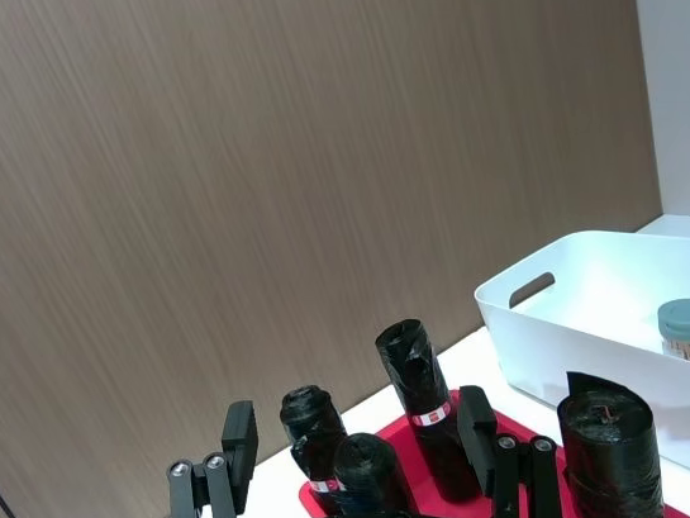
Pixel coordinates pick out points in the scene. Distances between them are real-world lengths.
The estimated distance from the spot at (295, 240) to the spot at (151, 385) is 21.5 cm.
The z-distance from the camera to the spot at (109, 304) is 48.1 cm.
The spot at (295, 240) lies at roughly 56.1 cm from the camera.
Of the spot at (151, 385) and the spot at (391, 283), the one in front from the camera's view is the spot at (151, 385).
